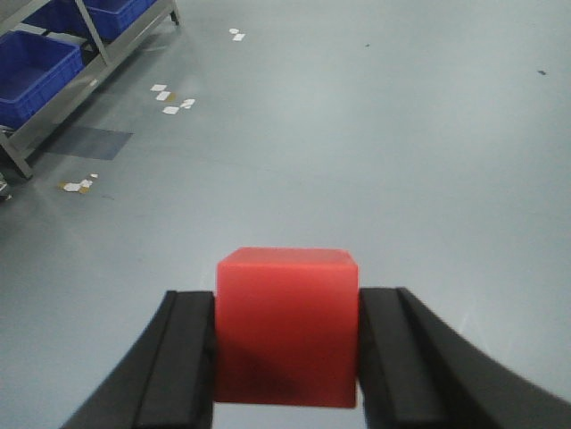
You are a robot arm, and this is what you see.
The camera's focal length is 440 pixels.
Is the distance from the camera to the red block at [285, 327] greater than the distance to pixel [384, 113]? No.
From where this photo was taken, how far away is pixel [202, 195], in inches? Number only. 61.0
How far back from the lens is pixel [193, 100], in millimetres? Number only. 1955
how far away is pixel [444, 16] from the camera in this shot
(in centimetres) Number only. 216.9
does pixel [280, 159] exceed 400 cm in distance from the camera No.
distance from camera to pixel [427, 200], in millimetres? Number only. 1424
